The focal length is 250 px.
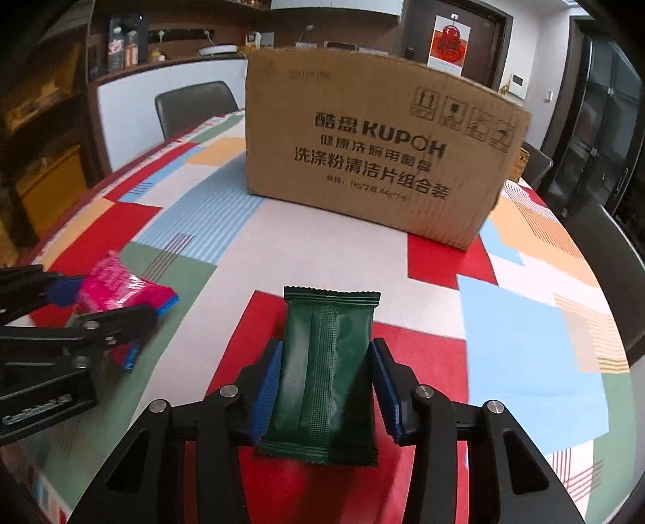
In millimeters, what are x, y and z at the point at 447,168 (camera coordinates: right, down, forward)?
(93, -84, 162)

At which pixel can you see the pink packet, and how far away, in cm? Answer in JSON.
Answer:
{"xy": [121, 284], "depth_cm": 10.3}

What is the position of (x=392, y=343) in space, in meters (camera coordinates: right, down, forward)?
(0.040, 0.040, 0.144)

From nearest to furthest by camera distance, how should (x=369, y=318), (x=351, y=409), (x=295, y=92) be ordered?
(x=351, y=409) < (x=369, y=318) < (x=295, y=92)

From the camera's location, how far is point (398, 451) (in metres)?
0.10

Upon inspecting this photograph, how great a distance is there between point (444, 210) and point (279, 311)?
0.15 meters

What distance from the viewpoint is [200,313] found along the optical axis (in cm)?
14.2

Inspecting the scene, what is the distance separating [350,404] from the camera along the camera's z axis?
9.7cm

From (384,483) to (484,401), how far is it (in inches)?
3.19

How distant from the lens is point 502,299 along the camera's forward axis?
0.18 m

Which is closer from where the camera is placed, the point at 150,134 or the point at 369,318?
the point at 369,318

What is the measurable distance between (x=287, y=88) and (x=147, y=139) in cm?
101.2

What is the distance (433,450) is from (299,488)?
0.07 meters

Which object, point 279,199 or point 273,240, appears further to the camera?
point 279,199

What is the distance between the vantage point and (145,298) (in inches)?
4.19

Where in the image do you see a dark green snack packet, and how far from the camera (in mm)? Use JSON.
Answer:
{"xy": [327, 363], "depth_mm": 106}

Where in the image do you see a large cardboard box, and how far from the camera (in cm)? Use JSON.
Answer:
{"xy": [379, 149], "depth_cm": 16.9}

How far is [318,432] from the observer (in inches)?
3.51

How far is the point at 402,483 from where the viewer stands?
0.289ft

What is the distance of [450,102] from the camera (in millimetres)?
124
